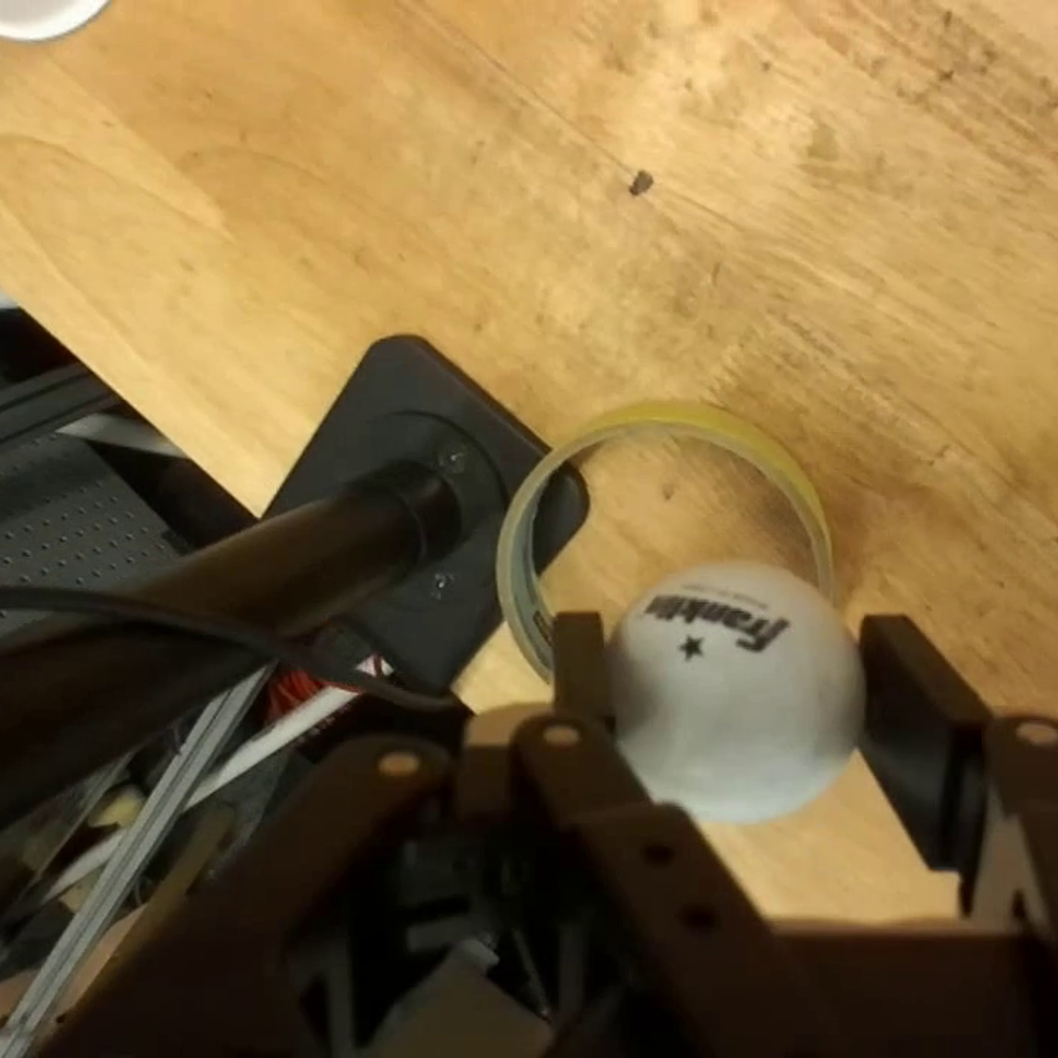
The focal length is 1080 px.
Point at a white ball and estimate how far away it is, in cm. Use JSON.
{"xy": [741, 695], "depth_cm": 15.0}
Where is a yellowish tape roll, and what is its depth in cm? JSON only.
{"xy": [707, 423], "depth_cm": 26.6}
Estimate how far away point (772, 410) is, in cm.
27.2
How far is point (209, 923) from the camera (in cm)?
9.3
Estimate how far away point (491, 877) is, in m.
0.12
